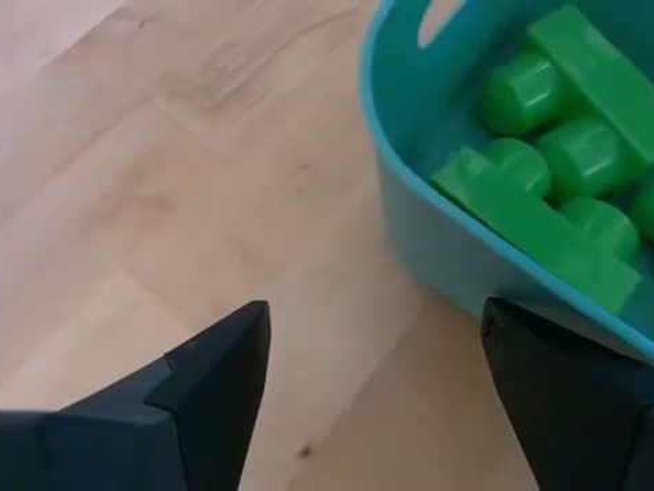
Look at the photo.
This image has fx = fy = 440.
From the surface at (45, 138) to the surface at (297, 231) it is 4.3 inches.
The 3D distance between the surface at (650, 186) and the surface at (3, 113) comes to 9.6 inches.
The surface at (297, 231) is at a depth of 6.4 inches.
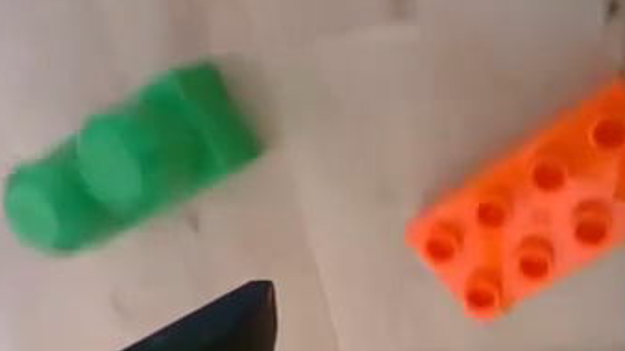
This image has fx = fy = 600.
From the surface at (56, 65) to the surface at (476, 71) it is 5.0 inches.
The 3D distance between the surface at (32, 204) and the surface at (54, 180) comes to 0.3 inches.
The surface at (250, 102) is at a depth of 6.9 inches.
